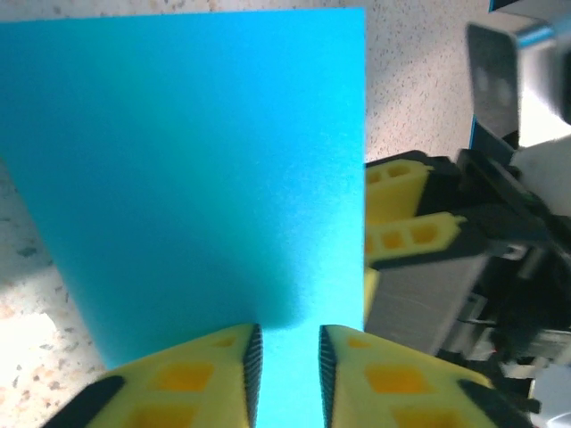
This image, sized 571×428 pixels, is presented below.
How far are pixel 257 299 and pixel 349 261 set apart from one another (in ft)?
0.084

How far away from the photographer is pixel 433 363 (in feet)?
0.224

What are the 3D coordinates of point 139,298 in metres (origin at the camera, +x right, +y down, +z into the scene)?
(-0.036, 0.021, 0.086)

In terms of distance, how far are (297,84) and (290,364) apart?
75mm

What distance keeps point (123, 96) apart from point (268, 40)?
30mm

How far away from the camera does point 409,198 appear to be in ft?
0.525

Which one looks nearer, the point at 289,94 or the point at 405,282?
the point at 289,94

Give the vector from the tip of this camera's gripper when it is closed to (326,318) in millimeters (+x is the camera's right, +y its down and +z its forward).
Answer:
(10, -6, 2)

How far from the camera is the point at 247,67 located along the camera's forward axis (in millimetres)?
68

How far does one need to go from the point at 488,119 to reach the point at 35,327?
175 mm

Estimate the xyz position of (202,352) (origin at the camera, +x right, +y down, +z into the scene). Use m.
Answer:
(-0.017, 0.029, 0.073)

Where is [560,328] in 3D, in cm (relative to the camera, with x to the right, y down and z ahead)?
(9.1, 3.8, 11.3)

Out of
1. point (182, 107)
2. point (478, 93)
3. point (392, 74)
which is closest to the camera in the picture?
point (182, 107)

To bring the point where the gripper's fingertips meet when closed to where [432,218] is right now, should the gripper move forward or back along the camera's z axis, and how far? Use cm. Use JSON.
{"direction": "forward", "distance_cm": 3.6}

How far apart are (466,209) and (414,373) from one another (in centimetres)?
8.1

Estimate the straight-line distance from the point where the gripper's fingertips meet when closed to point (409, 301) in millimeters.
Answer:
53

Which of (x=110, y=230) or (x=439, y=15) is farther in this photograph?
(x=439, y=15)

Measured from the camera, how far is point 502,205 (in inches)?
5.00

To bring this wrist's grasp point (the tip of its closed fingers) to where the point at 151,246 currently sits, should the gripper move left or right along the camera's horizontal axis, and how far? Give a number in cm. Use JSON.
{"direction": "left", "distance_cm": 3.3}

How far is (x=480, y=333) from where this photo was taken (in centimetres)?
13.8

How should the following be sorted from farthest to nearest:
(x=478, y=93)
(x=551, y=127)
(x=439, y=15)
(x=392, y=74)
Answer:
1. (x=439, y=15)
2. (x=392, y=74)
3. (x=478, y=93)
4. (x=551, y=127)

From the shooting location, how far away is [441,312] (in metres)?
0.125

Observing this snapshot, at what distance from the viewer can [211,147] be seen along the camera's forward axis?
2.90 inches

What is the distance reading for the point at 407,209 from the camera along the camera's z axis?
163 millimetres

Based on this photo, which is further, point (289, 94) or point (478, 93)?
point (478, 93)

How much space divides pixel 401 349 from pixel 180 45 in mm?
76

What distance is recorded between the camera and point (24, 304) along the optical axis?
9.5 centimetres
